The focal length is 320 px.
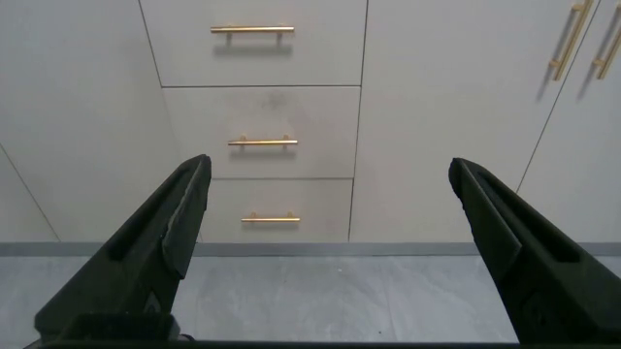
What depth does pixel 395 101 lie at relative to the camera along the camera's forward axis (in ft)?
2.141

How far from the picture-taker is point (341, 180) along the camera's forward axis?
30.56 inches

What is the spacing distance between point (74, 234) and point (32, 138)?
12.79 inches

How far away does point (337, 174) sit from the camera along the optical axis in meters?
0.766

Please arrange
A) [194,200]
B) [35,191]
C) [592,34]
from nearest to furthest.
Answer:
1. [194,200]
2. [592,34]
3. [35,191]

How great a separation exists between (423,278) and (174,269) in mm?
917

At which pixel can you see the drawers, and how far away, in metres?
(262, 115), 0.670 metres

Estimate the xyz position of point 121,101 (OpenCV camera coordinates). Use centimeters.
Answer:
(-38.5, -15.2, 64.7)

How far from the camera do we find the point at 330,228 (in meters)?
0.874

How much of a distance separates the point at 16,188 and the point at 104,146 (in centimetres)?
29.6

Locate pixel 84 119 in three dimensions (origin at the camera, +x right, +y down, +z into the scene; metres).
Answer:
(-0.479, -0.119, 0.672)

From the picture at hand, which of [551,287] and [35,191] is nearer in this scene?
[551,287]

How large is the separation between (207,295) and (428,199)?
25.60 inches

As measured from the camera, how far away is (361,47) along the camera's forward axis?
1.924 feet

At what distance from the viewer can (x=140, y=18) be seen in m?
0.552

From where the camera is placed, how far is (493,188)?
0.342 feet

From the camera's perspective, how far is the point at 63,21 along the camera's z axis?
1.819 ft

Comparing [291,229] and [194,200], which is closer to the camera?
[194,200]
